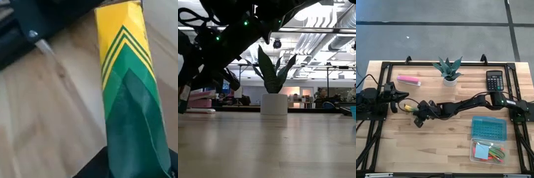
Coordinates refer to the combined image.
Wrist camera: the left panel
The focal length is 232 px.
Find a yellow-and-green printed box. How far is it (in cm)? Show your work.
Location: (125, 65)
Opposite edges: (104, 108), (159, 99)
Apparent size = √((159 − 104)² + (108 − 99)²) = 56 px
Real size ≈ 2.1 cm
Distance = focal length × real size / apparent size = 232 × 2.1 / 56 = 8.7 cm
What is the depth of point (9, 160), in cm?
21.6
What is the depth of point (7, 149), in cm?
22.4
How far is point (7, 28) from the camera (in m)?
0.297
